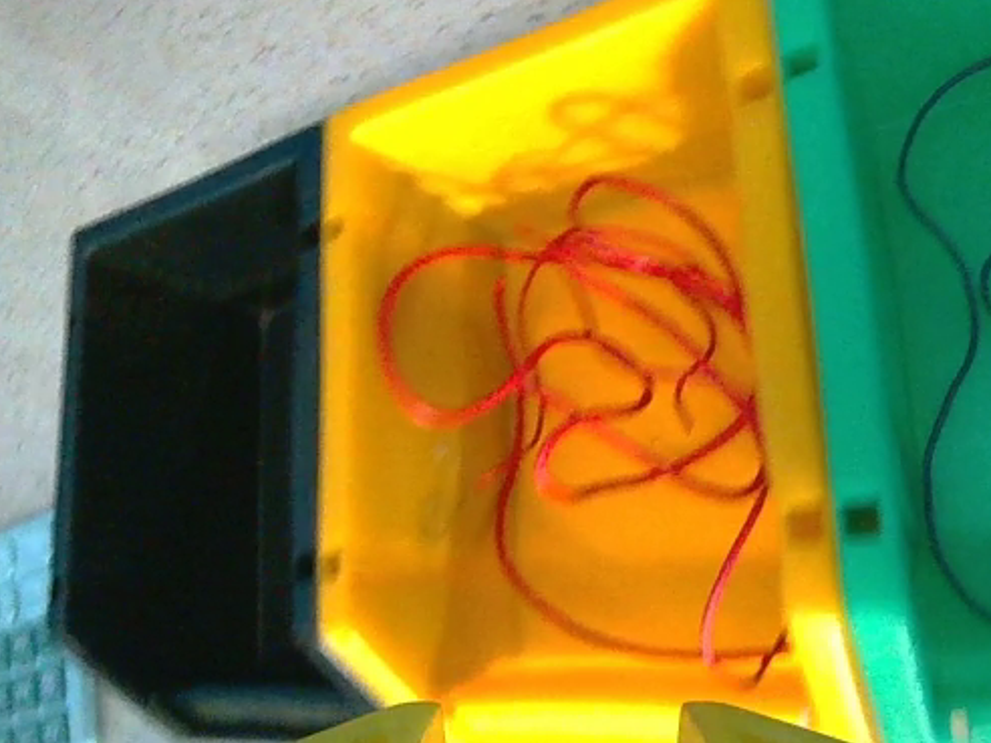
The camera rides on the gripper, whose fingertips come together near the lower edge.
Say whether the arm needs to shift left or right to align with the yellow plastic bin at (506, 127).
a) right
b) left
b)
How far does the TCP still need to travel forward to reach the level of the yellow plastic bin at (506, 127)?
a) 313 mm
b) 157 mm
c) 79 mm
b)
